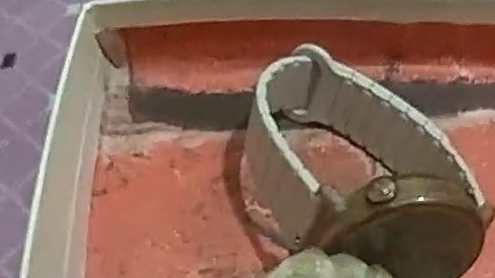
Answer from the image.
Check whether the width of the watch is under 0.14 m. (Y/N)
=> Y
